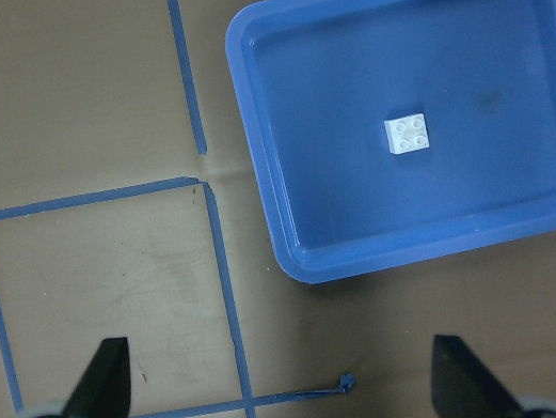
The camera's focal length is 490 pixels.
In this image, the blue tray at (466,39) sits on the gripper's right.
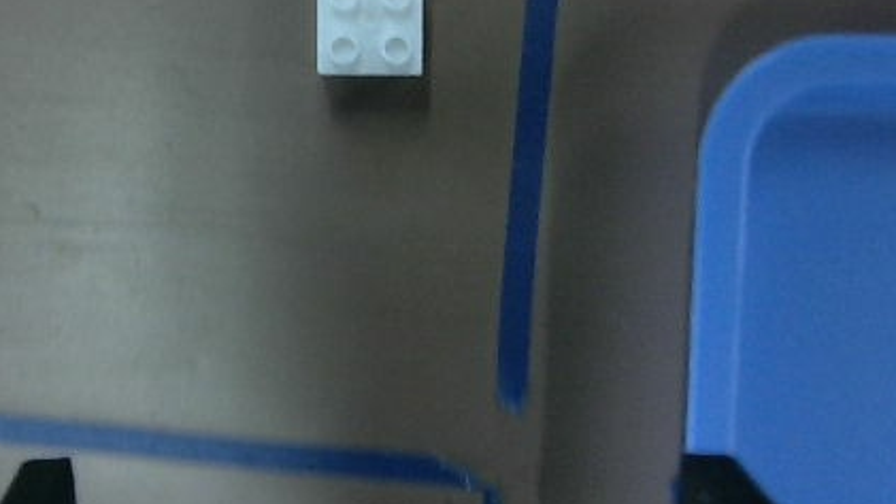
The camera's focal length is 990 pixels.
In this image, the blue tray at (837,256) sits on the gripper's right.
